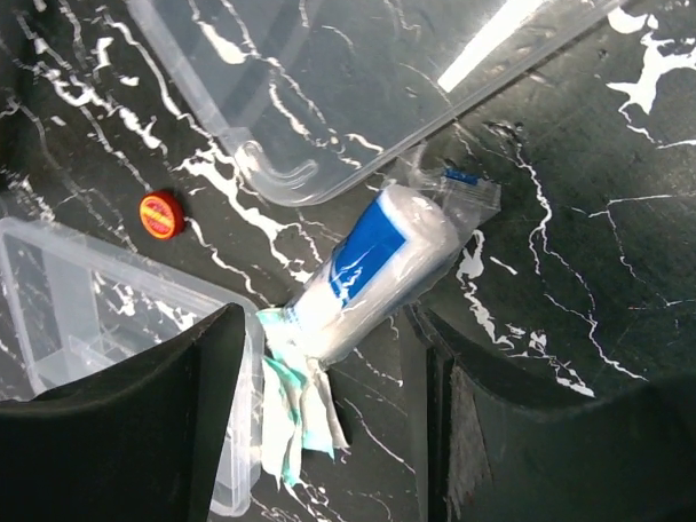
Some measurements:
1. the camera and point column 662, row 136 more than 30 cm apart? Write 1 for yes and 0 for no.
0
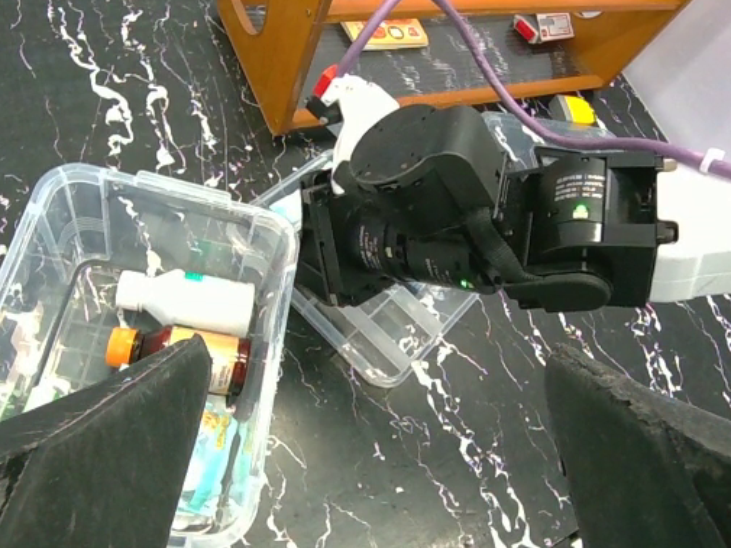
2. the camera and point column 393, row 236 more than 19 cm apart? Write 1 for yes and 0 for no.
1
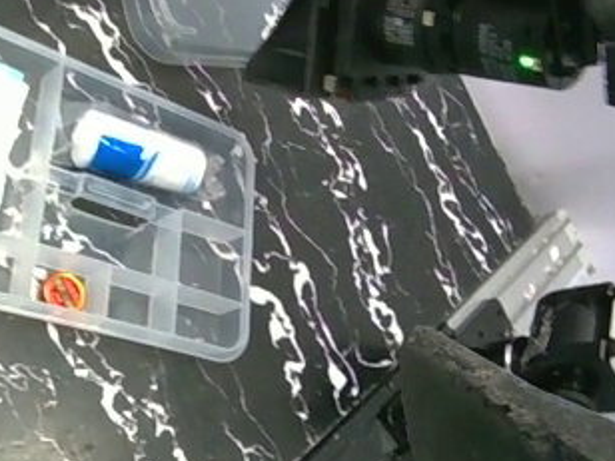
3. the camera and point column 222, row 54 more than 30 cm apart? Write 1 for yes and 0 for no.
1
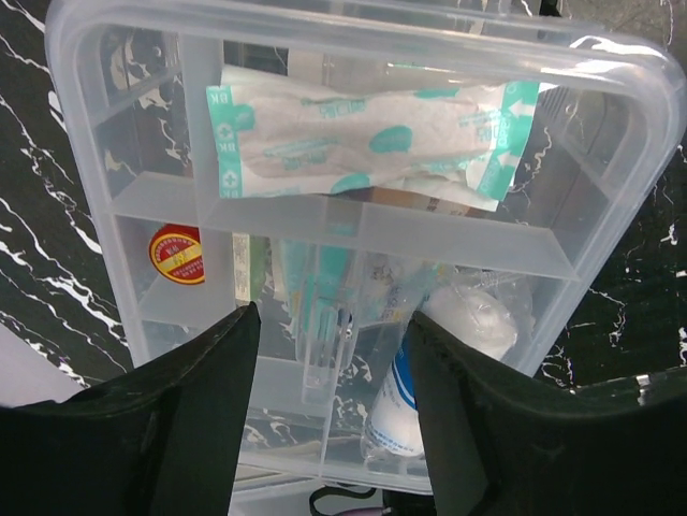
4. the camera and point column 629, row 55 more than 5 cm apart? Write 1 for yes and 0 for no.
1
